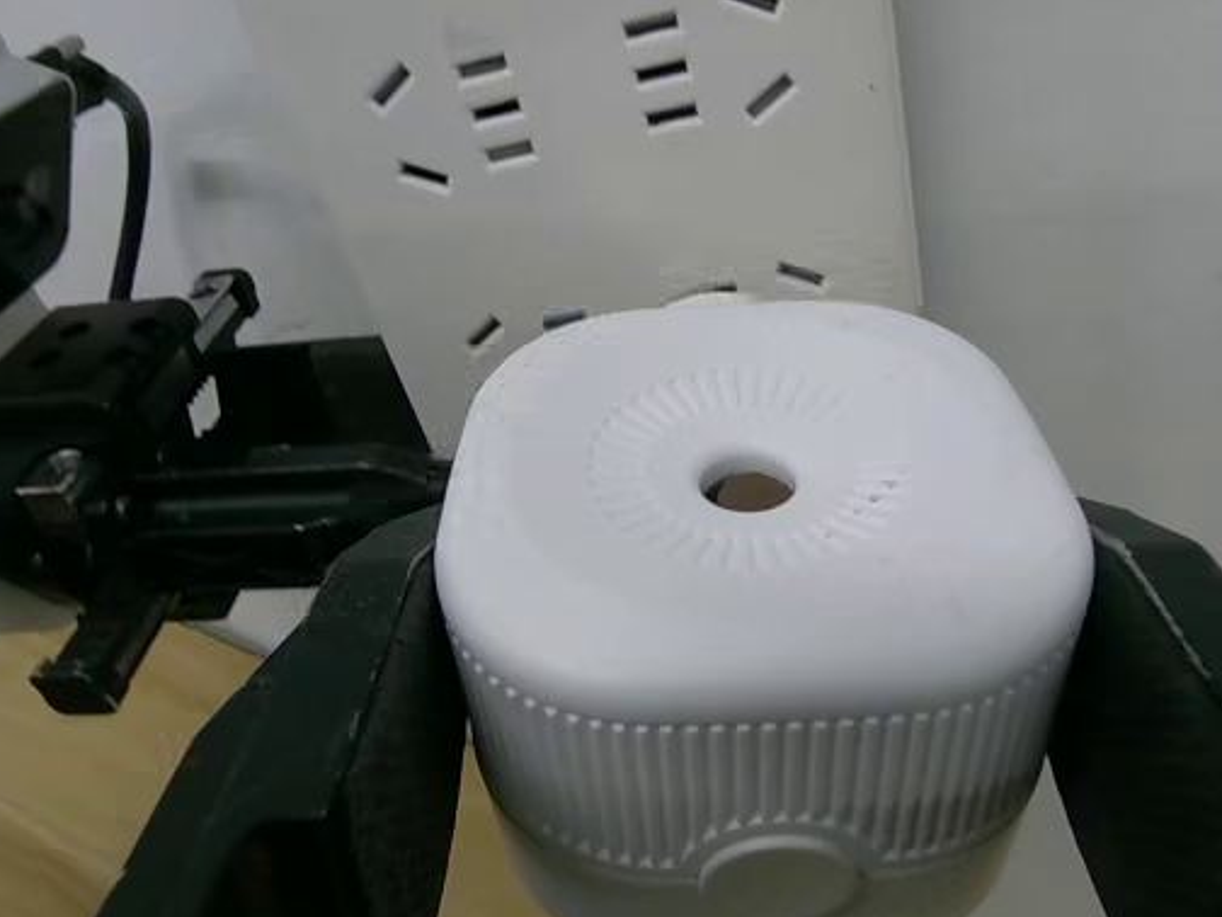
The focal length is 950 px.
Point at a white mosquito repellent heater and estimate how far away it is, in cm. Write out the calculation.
Position in the image: (764, 549)
Endpoints: (457, 646), (1080, 621)
Size in pixels = sqrt((1080 - 457)^2 + (646 - 621)^2) = 624 px
Real size: about 4.8 cm
Distance from the camera = focal length * real size / size in pixels = 950 * 4.8 / 624 = 7.3 cm
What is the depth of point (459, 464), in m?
0.09
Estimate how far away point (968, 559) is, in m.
0.07
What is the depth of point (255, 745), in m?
0.06
